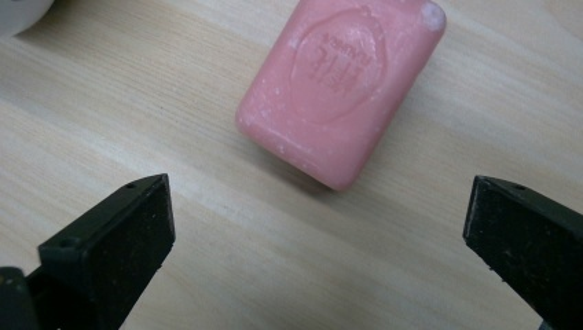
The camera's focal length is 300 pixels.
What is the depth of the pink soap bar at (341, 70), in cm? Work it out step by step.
Actual span ≈ 5.0 cm
Opposite edges: (280, 34), (398, 105)
Span in the image = √((398 - 280)² + (105 - 34)²) = 138 px
Depth = focal length · actual span / span in the image = 300 · 5.0 / 138 = 10.9 cm
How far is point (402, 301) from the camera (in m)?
0.134
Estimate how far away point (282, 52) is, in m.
0.109
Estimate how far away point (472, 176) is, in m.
0.129
